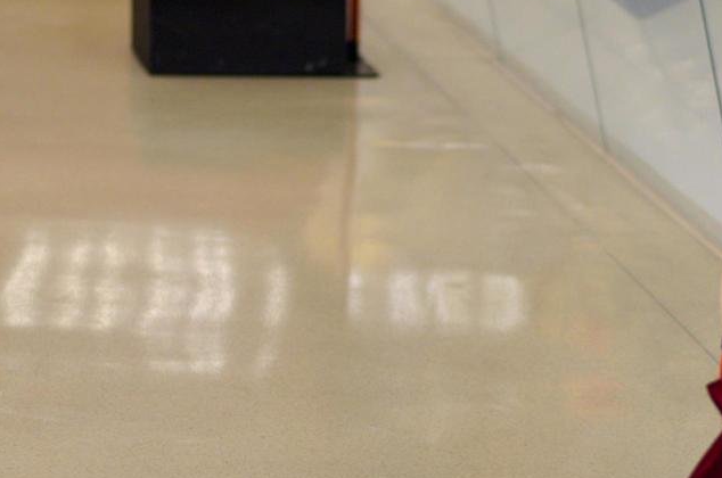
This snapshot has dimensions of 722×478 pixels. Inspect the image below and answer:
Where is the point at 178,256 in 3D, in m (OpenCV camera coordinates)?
(-0.40, 0.04, 4.50)

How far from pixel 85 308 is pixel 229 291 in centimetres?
31

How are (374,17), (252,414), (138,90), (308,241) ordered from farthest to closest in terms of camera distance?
(374,17)
(138,90)
(308,241)
(252,414)

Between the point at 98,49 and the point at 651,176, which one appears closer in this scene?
the point at 651,176

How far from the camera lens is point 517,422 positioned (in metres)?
3.48

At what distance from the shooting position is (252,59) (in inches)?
264

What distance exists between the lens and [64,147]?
556cm

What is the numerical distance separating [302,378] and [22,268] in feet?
3.10

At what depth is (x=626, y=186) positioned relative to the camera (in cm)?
523

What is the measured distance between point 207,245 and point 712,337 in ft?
4.03

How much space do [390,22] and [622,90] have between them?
2.40 metres

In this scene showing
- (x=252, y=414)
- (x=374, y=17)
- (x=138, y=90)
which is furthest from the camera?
(x=374, y=17)

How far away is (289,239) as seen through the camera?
466 centimetres

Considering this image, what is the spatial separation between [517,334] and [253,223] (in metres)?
1.01

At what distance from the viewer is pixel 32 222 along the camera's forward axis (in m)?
4.76

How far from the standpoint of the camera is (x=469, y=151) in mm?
5633

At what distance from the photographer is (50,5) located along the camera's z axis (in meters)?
7.85

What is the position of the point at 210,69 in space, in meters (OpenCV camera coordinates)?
(-0.49, -0.55, 6.67)

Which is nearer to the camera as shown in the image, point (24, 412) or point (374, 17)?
point (24, 412)

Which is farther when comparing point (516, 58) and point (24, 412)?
point (516, 58)

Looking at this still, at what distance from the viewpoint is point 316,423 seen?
3.45m

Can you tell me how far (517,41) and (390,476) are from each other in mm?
3781

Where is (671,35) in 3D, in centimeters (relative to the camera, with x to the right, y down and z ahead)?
(78, -51, 506)
